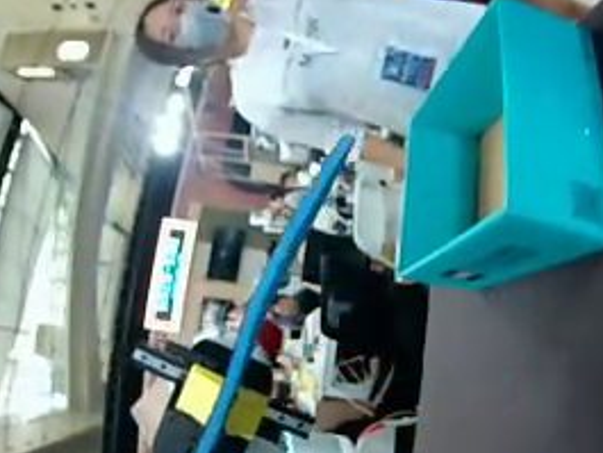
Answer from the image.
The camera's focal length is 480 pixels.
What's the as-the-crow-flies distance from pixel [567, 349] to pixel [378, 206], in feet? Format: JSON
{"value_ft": 5.8}
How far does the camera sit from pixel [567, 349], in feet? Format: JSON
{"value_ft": 1.6}
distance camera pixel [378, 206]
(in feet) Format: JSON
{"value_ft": 7.3}
